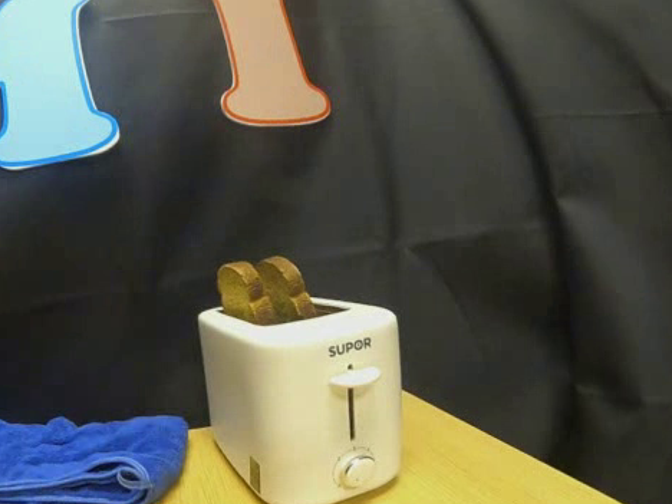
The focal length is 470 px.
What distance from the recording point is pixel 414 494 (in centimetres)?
33.7

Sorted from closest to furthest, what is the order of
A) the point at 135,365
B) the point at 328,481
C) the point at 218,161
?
the point at 328,481, the point at 135,365, the point at 218,161

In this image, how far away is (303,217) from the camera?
58.7cm

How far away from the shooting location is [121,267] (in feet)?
1.533

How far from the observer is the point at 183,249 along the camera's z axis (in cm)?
50.7

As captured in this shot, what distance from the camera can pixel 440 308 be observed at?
0.635 m

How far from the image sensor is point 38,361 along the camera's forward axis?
0.417m

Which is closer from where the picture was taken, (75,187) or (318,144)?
(75,187)

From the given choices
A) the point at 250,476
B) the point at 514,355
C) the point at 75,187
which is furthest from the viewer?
the point at 514,355

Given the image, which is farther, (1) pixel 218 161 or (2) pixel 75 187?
(1) pixel 218 161

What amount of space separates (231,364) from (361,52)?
1.819 ft

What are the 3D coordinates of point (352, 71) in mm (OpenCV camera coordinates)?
(50, -301, 650)

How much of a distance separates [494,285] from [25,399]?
2.035 feet

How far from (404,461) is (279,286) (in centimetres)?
22.5

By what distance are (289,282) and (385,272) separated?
10.22 inches

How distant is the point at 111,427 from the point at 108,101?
43.5 cm

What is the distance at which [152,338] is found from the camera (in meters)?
0.485

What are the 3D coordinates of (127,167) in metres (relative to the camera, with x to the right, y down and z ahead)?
(-0.227, -0.115, 0.474)

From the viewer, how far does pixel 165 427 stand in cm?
42.5

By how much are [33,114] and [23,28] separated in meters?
0.155

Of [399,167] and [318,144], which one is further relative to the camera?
[399,167]

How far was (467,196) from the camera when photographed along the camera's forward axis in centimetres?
62.0

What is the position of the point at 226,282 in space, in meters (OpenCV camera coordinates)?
(-0.107, 0.033, 0.438)
